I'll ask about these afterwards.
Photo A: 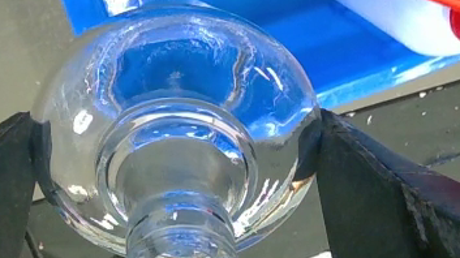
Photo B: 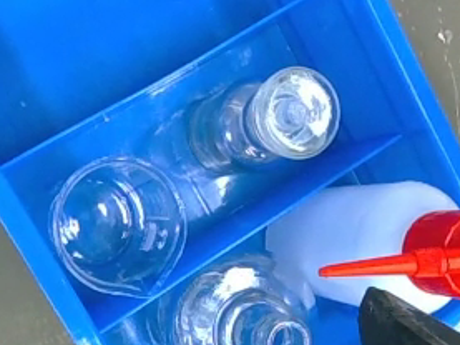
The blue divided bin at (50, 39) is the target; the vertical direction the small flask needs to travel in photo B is up.
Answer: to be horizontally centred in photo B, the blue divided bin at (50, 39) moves right.
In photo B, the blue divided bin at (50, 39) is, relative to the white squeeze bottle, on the left.
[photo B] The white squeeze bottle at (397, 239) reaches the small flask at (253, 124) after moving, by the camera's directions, 5.6 cm to the left, 4.8 cm up and 1.5 cm forward.
